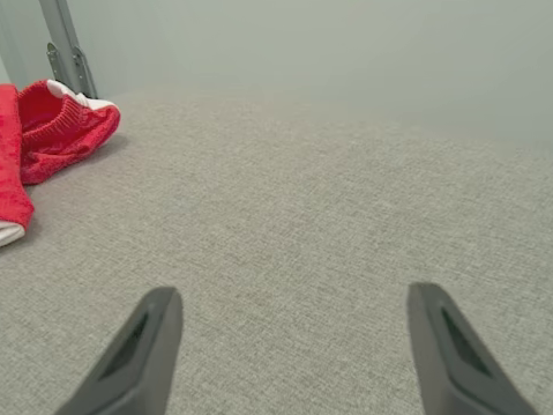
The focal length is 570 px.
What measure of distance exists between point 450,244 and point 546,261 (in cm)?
4.2

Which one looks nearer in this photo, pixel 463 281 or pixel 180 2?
pixel 463 281

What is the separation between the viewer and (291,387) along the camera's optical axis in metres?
0.21

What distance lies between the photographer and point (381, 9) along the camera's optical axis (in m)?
0.72

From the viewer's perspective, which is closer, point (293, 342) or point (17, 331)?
point (293, 342)

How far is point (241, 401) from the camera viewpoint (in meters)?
0.21

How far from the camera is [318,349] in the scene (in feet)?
0.74

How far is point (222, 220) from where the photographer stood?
314mm

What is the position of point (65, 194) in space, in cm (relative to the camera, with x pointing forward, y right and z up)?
(36.7, -13.5, 0.8)

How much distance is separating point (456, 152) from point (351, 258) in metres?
0.14

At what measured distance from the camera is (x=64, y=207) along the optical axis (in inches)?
13.90

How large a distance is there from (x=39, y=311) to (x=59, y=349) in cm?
3.3

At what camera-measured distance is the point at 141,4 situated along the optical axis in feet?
3.27

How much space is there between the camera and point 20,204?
0.32 meters

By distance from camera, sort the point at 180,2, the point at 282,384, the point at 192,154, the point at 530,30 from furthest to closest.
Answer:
the point at 180,2 → the point at 530,30 → the point at 192,154 → the point at 282,384

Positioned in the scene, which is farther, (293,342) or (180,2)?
(180,2)

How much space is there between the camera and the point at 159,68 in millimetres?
1051

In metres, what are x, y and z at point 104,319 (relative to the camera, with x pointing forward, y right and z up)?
(0.258, -0.079, -0.052)

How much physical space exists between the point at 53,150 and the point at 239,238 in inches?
6.77

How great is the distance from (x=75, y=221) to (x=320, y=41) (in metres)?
0.55

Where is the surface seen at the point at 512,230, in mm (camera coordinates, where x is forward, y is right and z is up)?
(280, 116, -12)

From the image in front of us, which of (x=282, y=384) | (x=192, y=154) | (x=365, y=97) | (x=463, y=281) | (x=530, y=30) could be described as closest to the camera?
(x=282, y=384)

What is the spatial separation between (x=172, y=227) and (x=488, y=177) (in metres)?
0.18
